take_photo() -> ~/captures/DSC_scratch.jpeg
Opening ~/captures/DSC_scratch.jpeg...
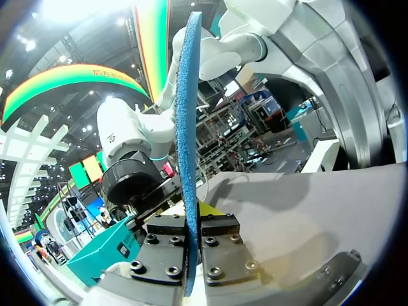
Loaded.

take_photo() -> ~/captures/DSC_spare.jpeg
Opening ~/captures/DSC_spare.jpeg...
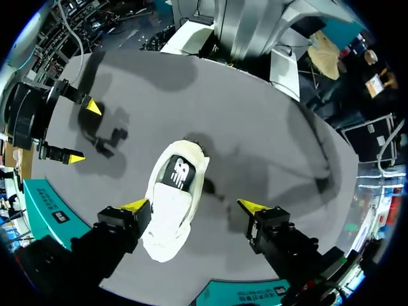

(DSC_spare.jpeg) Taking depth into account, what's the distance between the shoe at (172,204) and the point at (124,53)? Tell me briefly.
roughly 51.9 cm
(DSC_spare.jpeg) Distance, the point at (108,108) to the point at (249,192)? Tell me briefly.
It's about 45.1 cm.
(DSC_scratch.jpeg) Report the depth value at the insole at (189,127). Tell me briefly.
Estimated at 6.4 cm.
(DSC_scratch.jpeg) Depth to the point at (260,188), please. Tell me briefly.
Looks like 39.9 cm.
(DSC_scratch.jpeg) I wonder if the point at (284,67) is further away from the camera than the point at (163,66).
nope
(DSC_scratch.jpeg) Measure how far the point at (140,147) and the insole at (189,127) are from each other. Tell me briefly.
It comes to 19.2 cm.
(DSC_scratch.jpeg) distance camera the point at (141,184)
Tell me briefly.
The camera is 16.0 cm from the point at (141,184).
